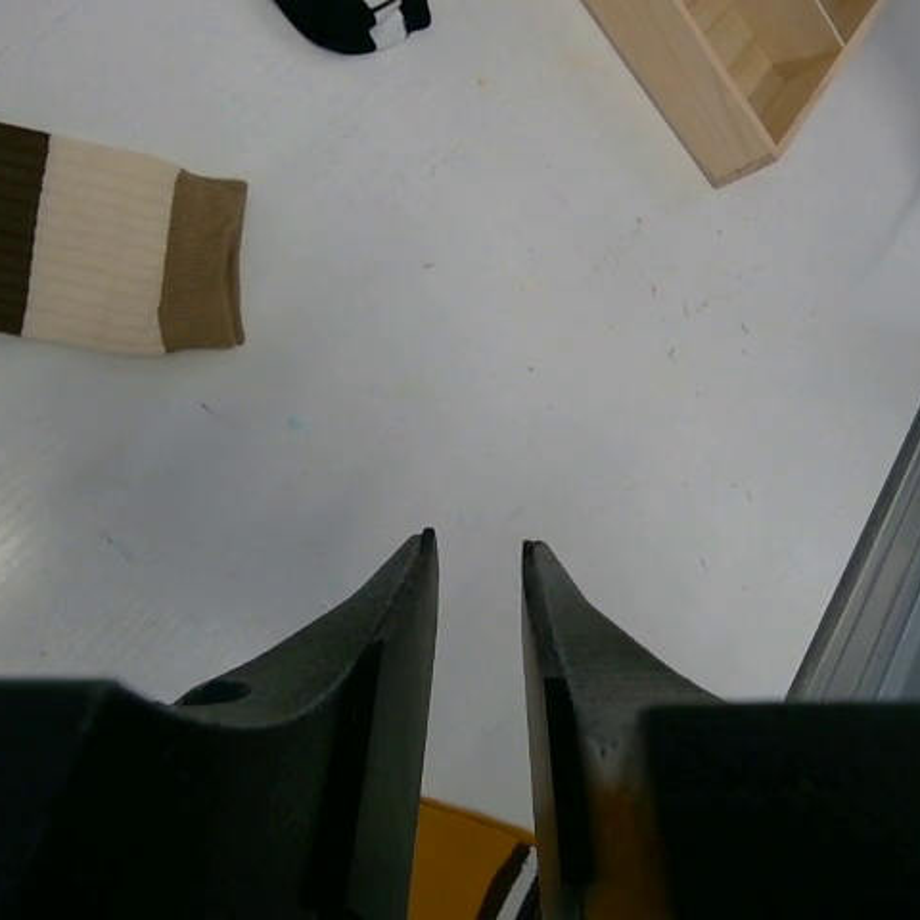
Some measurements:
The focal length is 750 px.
Query: Is the brown sock positioned to the left or right of the gripper in this frame?
Result: left
Query: How far forward of the tool tip is the brown sock, along the tool axis?
Result: about 0.157 m
